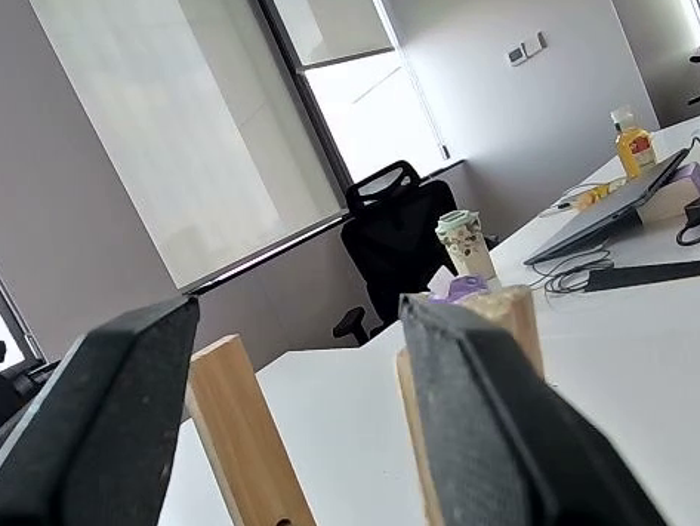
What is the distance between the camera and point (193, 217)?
5.748 ft

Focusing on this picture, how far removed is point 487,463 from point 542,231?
1146 millimetres

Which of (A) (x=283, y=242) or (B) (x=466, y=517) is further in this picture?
(A) (x=283, y=242)

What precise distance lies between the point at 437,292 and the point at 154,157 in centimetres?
138.3

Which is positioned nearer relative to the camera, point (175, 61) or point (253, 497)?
point (253, 497)

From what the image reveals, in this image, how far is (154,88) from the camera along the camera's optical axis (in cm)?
176.6

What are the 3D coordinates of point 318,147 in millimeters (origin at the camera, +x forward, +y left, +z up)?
(2194, 154, 558)

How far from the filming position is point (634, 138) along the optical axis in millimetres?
1100

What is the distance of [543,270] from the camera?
85.7cm

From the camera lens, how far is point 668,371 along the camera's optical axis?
0.437 meters

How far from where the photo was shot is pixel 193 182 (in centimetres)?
178.2

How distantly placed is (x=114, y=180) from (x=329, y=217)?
38.10 inches

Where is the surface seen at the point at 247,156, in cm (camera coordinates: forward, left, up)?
(196.7, 45.2, 46.9)

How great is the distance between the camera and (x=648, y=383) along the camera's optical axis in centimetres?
43.1

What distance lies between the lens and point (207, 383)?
0.722 ft

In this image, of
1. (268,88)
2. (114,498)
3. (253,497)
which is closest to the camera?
(114,498)

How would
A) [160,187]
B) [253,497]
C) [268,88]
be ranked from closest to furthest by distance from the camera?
[253,497] → [160,187] → [268,88]

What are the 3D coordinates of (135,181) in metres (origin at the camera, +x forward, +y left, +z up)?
(1.642, 0.805, 0.306)

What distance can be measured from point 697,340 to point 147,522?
540 mm

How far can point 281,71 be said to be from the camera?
7.114ft

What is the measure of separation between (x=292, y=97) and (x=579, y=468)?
229.4cm

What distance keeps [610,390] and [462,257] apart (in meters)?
0.524

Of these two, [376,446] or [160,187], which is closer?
[376,446]
